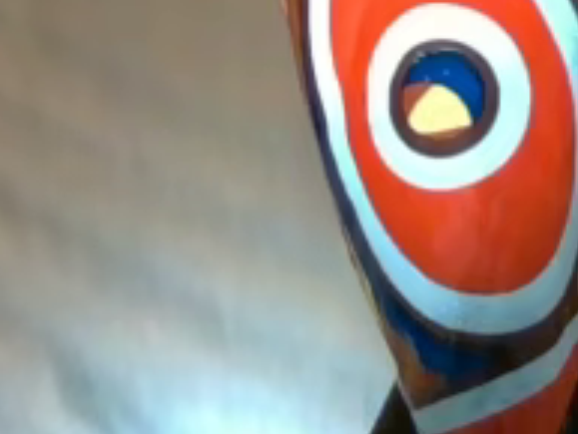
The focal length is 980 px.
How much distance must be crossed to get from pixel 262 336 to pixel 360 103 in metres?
0.086

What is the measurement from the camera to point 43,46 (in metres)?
0.147

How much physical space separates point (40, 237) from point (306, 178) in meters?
0.040

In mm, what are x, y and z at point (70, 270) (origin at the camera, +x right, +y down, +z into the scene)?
(-30, 7, 149)

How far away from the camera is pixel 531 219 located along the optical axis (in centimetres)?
5.9

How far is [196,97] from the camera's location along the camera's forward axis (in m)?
0.142

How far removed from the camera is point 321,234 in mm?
140

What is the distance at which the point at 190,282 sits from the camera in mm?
145

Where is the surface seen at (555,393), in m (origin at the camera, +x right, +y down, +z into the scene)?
(0.018, 0.012, 0.065)

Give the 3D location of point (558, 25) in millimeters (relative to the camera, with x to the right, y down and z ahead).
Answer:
(17, -12, 58)

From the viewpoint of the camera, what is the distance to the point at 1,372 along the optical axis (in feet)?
0.500

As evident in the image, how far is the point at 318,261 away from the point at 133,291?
0.088 feet

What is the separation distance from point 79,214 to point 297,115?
0.113 feet

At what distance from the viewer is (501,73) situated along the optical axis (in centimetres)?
5.8

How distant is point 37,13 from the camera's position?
0.147 meters

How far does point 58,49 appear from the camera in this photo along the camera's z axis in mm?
146
